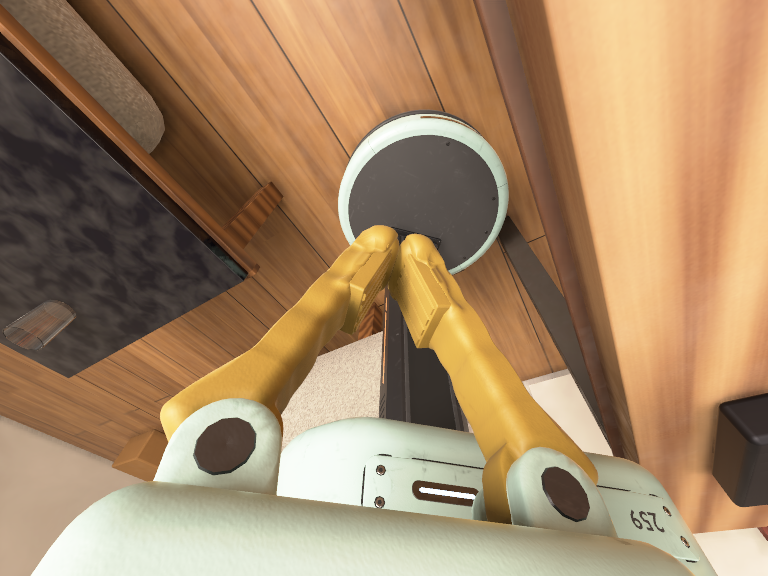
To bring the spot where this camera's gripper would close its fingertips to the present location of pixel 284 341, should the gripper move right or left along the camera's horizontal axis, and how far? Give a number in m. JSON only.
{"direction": "left", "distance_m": 0.028}

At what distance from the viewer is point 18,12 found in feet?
1.89

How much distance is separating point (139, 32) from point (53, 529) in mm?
2753

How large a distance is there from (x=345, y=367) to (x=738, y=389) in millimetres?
909

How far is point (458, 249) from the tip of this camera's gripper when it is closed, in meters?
0.72

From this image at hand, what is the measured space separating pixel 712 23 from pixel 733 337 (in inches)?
6.72

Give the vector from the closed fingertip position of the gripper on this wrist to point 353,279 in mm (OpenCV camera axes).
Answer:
(-14, 11, -37)

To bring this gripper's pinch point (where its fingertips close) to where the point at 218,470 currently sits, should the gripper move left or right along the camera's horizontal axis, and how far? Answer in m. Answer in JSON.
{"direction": "left", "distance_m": 0.030}

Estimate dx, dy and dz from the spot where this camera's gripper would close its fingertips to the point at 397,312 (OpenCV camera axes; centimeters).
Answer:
(2.1, 5.8, 42.5)

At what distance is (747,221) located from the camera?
135 millimetres

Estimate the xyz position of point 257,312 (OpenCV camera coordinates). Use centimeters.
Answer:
(-52.0, 10.1, 126.5)

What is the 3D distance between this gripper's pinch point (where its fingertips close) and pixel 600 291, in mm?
119

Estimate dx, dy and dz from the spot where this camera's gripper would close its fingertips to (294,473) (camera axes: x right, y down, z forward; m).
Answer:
(-0.050, 0.109, 0.023)

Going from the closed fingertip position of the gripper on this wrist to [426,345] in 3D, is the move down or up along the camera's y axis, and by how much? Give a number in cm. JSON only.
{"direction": "down", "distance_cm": 3.4}

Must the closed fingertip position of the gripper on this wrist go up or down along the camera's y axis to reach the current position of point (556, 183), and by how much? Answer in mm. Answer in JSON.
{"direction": "up", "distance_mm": 41}

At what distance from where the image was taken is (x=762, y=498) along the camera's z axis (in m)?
0.24

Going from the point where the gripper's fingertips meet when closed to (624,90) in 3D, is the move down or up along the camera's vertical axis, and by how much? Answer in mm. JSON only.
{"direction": "up", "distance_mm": 55}

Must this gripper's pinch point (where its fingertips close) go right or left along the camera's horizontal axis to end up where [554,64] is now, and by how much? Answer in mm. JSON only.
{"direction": "right", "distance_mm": 54}

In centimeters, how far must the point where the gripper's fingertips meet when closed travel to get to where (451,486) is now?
11.1

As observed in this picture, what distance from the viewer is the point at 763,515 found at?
0.35 meters
